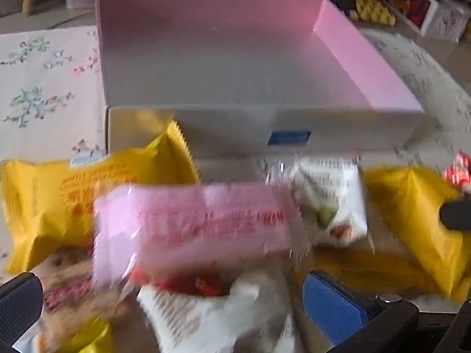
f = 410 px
**Question:** Suppose the pink packet at pixel <155, 234> stays put and the white packet at pixel <325, 187> gets nudged away from it. Seen from the camera, does the white packet at pixel <325, 187> slide left or right?
**Answer:** right

**Question:** If we want the pink packet at pixel <155, 234> and the white packet at pixel <325, 187> less likely to touch, which way should the pink packet at pixel <155, 234> be nudged sideways in the picture, right or left?
**Answer:** left

